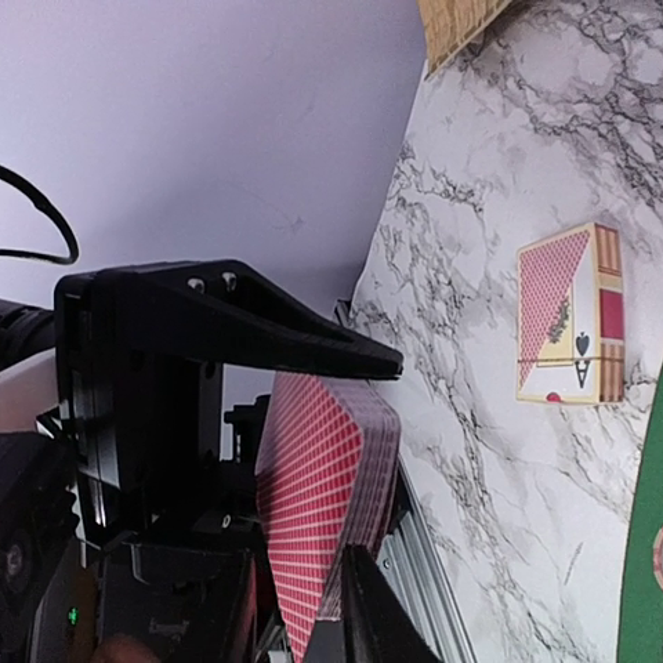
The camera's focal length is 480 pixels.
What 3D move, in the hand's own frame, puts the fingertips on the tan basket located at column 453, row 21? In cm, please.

13.7 cm to the right / 17.7 cm up / 35.0 cm forward

